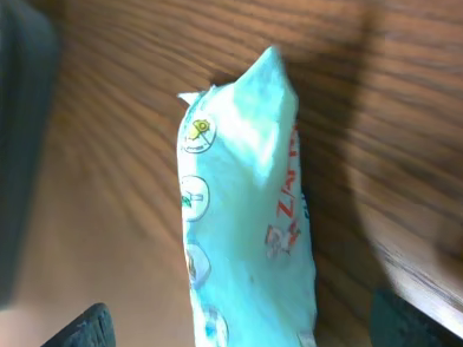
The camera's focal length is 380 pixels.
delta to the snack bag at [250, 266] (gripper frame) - Right by 0.6 cm, up by 0.3 cm, forward by 2.2 cm.
